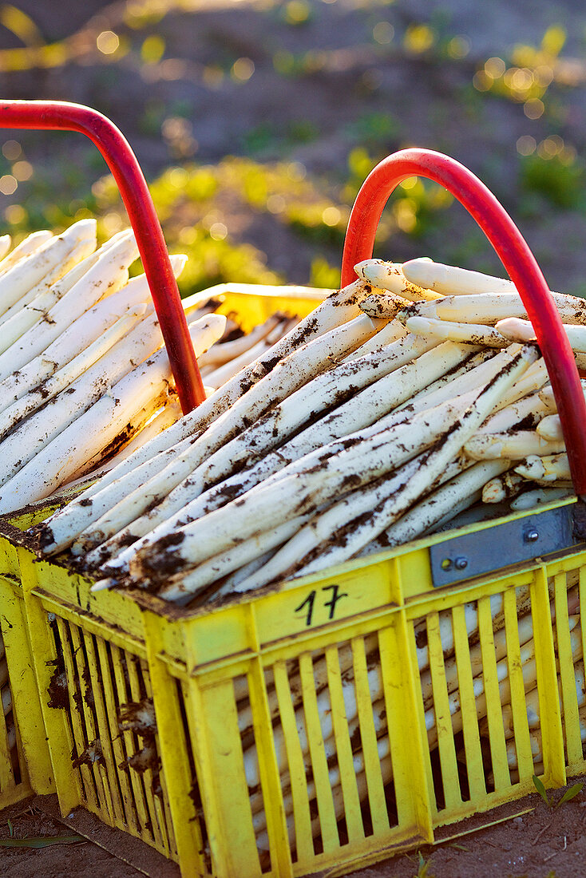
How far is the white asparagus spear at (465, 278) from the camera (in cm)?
185.5
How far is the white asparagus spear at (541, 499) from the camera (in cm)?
179.3
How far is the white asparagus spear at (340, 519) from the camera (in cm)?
174.5
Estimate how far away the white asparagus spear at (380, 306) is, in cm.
188.6
